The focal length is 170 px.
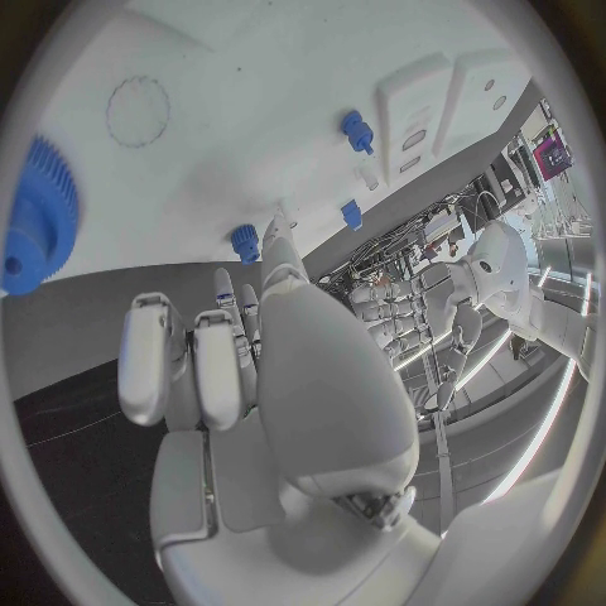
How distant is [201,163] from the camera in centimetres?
6.0

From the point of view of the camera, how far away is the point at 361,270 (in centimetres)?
65.4

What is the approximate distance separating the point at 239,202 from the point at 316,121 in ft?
0.197

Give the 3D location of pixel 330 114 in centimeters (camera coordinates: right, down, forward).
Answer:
(1.7, -7.8, 6.7)

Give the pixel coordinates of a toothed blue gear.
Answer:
(30, 215)

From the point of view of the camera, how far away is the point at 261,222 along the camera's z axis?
0.434ft

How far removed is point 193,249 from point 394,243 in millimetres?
599

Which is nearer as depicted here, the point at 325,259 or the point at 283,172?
the point at 283,172

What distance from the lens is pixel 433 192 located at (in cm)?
28.7

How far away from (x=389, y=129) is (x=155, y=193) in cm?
13.6

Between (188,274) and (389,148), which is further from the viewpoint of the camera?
(188,274)

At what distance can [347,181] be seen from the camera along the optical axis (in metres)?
0.133

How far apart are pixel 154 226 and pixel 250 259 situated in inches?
2.83

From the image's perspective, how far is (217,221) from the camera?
0.333 ft

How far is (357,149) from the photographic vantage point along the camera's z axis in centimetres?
7.8

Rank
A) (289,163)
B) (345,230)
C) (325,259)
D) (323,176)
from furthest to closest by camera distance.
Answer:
(325,259), (345,230), (323,176), (289,163)

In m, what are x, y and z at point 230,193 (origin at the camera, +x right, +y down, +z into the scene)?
(-0.040, -0.051, 0.087)

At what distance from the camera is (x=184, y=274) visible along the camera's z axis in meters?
0.134
